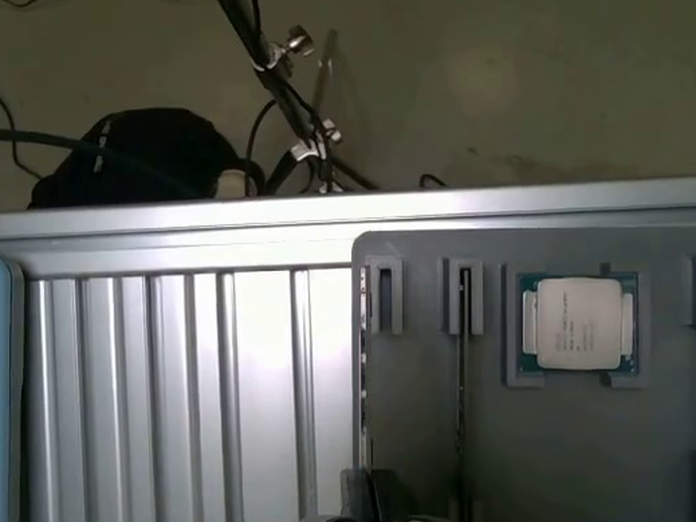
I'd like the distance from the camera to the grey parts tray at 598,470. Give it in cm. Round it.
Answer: 25 cm
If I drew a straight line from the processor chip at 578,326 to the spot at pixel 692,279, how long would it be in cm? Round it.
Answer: 6 cm
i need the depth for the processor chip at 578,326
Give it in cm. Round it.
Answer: 25 cm
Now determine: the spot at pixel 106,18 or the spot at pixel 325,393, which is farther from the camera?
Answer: the spot at pixel 106,18
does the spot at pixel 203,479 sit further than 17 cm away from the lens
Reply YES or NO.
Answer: YES
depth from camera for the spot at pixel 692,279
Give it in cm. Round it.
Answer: 25 cm
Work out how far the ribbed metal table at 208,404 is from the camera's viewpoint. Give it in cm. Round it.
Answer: 27 cm
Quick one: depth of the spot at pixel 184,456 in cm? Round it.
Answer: 27 cm
